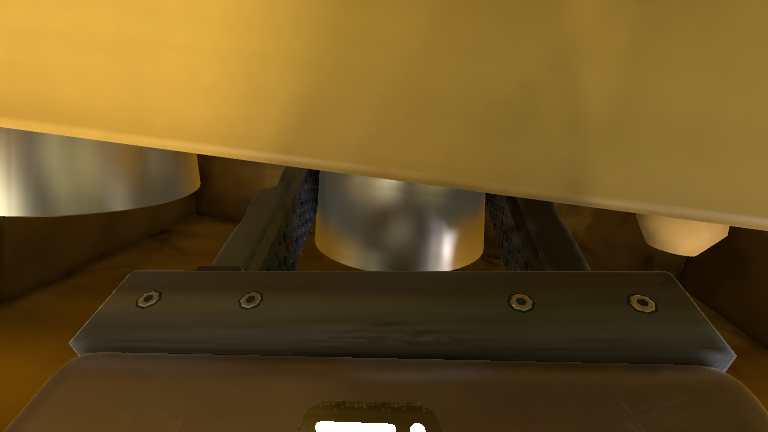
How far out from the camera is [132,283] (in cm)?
8.0

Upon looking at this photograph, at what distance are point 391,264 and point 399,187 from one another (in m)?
0.028

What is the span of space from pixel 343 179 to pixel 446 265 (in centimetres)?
4.9

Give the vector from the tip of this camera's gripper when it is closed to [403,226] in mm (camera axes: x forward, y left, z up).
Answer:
(-29, 0, -22)

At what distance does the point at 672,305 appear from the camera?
6.7cm

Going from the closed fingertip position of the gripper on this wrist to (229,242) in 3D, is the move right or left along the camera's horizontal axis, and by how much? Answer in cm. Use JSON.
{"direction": "left", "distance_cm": 5.1}

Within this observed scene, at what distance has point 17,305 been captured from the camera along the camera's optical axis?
19.4 cm

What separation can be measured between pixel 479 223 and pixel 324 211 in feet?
0.198

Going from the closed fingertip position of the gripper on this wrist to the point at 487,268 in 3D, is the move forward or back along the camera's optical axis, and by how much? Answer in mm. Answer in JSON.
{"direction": "forward", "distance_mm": 148}

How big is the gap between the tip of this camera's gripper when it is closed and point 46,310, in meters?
0.189

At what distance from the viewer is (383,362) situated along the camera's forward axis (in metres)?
0.061

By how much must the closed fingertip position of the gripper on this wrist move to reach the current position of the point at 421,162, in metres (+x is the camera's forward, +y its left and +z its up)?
(-0.115, 0.003, -0.012)

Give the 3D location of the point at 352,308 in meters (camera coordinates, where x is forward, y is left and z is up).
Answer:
(0.071, 0.006, -0.017)

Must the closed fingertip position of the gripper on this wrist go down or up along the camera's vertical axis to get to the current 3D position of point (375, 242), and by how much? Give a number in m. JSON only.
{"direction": "down", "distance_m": 0.028}

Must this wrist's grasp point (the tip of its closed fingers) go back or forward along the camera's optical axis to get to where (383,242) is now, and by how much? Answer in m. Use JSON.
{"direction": "back", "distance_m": 0.027}

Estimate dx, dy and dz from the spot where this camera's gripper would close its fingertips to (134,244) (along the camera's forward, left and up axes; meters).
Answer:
(0.115, 0.186, -0.039)

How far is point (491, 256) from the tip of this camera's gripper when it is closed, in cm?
19.7

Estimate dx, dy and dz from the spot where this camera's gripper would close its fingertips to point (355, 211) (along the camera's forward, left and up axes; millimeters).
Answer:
(-25, 17, -17)

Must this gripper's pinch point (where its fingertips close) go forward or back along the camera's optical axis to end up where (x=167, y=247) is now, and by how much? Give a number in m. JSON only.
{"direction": "forward", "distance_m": 0.117}

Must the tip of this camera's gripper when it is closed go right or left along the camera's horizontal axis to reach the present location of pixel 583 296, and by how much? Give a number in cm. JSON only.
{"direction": "right", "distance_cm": 2.9}
